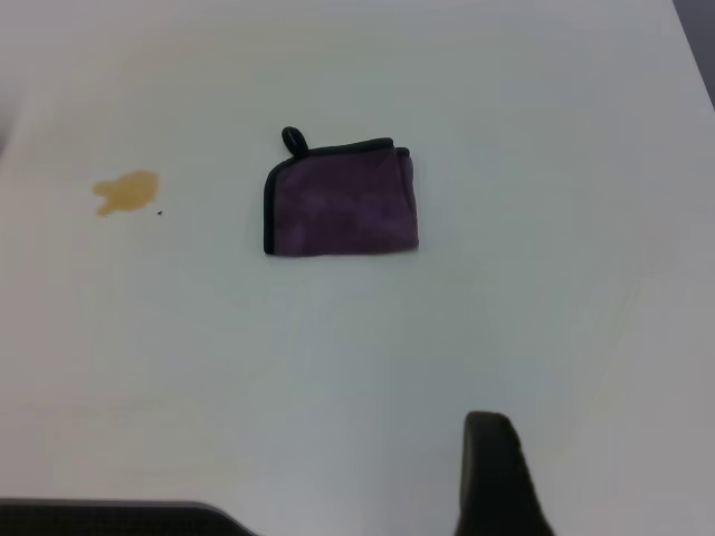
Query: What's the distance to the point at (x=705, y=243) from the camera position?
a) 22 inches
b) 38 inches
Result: a) 22 inches
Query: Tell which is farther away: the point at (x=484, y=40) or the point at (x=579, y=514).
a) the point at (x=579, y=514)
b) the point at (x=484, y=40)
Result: b) the point at (x=484, y=40)
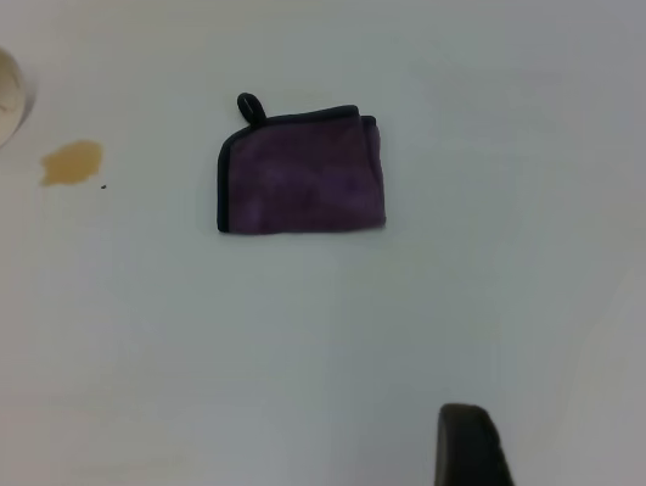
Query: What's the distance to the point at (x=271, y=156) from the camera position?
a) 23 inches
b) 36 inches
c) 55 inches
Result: a) 23 inches
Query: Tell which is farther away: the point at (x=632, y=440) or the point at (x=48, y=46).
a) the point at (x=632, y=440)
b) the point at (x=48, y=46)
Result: b) the point at (x=48, y=46)
